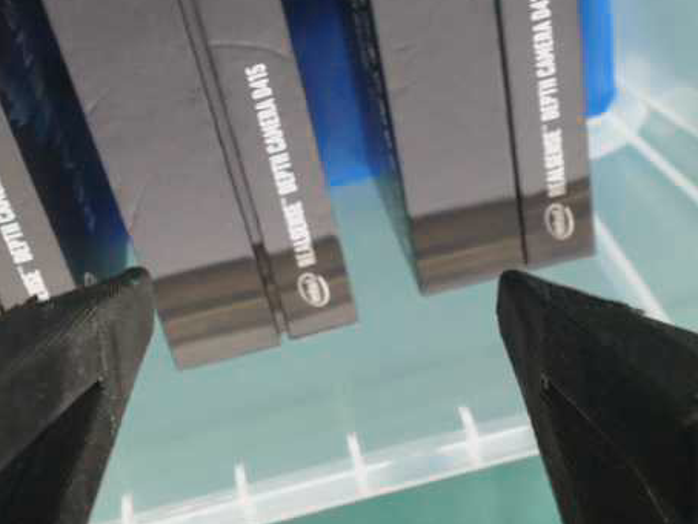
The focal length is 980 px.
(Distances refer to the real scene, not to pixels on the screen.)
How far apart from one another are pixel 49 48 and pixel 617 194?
190 millimetres

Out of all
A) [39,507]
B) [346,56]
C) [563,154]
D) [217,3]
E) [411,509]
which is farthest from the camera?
[411,509]

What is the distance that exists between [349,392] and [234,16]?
108 mm

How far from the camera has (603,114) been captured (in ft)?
1.19

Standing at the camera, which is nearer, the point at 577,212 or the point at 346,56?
the point at 577,212

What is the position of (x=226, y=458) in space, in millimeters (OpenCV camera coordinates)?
(-33, 53, 262)

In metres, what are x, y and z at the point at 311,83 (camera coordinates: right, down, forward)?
(-0.013, -0.062, 0.342)

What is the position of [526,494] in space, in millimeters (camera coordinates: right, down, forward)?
(88, 115, 490)

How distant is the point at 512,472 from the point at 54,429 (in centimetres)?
37.4

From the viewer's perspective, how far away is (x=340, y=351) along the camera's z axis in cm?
29.4

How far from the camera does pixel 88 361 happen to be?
0.436ft

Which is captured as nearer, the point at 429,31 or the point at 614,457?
the point at 614,457

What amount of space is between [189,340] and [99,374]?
0.14 meters

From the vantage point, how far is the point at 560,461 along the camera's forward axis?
5.46 inches

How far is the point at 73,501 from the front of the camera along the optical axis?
0.432 feet

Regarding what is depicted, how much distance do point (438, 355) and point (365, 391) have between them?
24 mm

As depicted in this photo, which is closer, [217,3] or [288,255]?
[217,3]

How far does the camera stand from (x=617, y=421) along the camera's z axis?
0.382 feet

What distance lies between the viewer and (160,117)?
0.24 meters

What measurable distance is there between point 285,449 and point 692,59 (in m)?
0.17

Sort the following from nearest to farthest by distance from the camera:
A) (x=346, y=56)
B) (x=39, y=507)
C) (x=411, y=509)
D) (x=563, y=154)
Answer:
(x=39, y=507) → (x=563, y=154) → (x=346, y=56) → (x=411, y=509)

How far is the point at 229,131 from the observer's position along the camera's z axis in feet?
0.82

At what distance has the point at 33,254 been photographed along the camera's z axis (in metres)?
0.26
